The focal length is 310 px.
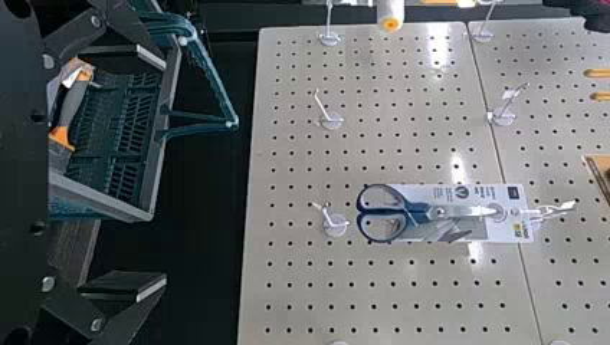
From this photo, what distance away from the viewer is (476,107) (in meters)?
0.528

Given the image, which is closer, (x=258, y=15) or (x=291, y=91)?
(x=291, y=91)

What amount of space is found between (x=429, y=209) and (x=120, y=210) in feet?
1.217

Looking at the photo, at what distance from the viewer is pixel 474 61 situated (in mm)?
562

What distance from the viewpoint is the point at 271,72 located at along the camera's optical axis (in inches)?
22.46

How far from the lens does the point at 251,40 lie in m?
0.657

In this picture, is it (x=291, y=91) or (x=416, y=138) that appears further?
(x=291, y=91)

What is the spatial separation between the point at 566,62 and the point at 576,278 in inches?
14.73

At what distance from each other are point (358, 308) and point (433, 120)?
323 millimetres

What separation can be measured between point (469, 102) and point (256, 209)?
15.70 inches

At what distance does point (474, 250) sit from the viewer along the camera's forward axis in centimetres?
44.6

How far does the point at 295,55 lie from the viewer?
583mm

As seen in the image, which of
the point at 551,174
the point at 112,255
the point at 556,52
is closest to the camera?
the point at 551,174

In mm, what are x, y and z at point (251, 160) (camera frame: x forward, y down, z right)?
(511, -18, -96)

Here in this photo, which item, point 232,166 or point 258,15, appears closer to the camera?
point 232,166

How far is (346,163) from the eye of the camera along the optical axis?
1.646 ft

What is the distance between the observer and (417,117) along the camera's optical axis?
525mm

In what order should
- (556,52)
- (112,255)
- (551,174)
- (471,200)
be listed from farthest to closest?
1. (556,52)
2. (112,255)
3. (551,174)
4. (471,200)

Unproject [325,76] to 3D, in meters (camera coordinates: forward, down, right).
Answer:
(0.562, -0.170, 0.029)

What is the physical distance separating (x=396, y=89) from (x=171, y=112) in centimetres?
37.3

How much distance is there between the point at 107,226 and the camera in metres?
0.534

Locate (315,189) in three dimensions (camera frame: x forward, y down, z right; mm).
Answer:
(488, 28, 9)

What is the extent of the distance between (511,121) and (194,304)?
0.584 metres
